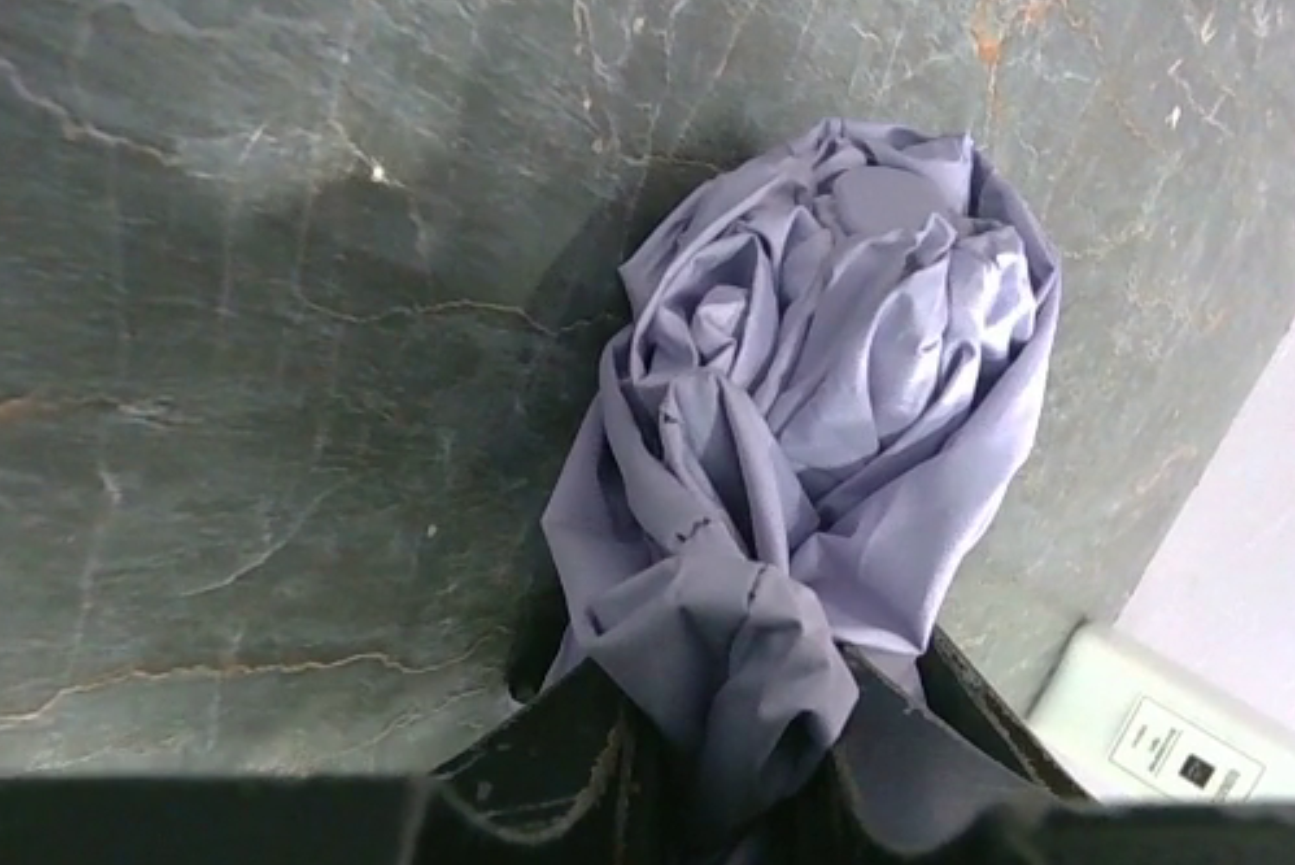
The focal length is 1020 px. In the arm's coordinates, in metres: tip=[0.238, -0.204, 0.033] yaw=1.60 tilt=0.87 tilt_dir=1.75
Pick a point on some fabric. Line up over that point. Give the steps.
Fabric: at (805, 437)
Where the gripper would land: (592, 518)
Offset right in the image ≈ 0.002 m
Offset up in the image ≈ 0.037 m
Image right, in the arm's axes = (cos(yaw), sin(yaw)) = (cos(1.60), sin(1.60)) = (-0.029, 1.000)
Image up, in the arm's axes = (-sin(yaw), cos(yaw)) = (-1.000, -0.029)
Move = offset right · image right + offset up · image up = 0.002 · (-0.029, 1.000) + 0.037 · (-1.000, -0.029) = (-0.037, 0.001) m
Goal = tip + move = (0.238, -0.204) + (-0.037, 0.001) = (0.201, -0.203) m
Length of the move = √((-0.037)² + 0.001²) = 0.037 m
Lined up to begin with (within 0.02 m)? 0.037 ≥ 0.02, so no
